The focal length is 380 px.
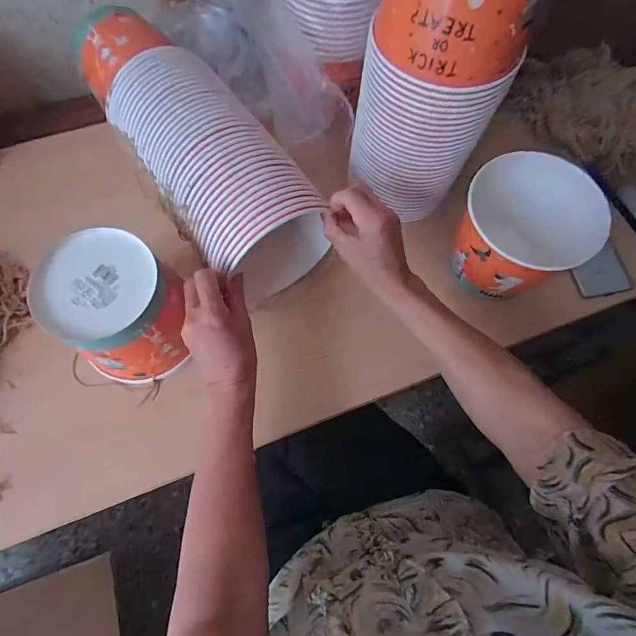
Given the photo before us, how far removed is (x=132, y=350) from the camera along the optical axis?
42.5 centimetres

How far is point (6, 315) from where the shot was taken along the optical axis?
508mm

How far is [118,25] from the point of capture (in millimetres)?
506

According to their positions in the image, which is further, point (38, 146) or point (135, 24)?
point (38, 146)

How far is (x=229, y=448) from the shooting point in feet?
1.259

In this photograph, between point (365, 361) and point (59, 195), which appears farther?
point (59, 195)

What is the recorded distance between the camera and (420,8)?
33.5 cm

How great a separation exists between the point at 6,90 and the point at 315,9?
0.512 metres

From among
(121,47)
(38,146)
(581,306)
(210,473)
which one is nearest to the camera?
(210,473)

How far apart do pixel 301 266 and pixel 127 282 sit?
0.714ft

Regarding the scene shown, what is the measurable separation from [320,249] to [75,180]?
0.512 m

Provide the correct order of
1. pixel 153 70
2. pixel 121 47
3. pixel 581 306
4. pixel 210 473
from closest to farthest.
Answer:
pixel 210 473 → pixel 153 70 → pixel 121 47 → pixel 581 306

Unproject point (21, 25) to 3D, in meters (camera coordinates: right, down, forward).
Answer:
(-0.434, -0.429, 0.558)

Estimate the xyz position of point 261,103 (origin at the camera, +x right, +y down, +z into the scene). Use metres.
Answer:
(-0.089, -0.337, 0.598)

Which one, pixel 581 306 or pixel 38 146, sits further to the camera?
pixel 38 146

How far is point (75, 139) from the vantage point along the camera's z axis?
2.258 feet

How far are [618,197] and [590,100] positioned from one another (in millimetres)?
159

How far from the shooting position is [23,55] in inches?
22.91

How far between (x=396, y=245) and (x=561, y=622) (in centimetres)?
32.9

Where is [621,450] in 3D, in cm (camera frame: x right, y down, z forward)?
(25.8, 11.2, 32.3)

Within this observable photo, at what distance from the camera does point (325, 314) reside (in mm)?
508

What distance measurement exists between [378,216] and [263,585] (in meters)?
0.374

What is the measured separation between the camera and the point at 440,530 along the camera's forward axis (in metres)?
0.412
